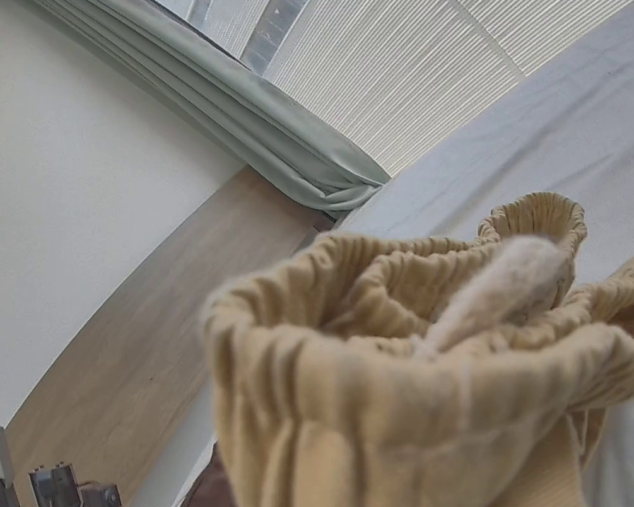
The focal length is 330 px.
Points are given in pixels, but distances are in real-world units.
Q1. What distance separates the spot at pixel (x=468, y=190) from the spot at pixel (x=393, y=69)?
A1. roughly 75.7 cm

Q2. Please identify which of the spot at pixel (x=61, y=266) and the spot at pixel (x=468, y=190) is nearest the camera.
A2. the spot at pixel (x=468, y=190)

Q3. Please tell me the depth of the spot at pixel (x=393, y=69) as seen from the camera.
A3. roughly 110.3 cm

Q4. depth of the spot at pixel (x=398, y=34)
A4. roughly 101.4 cm

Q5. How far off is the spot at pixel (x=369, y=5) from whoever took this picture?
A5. roughly 98.1 cm

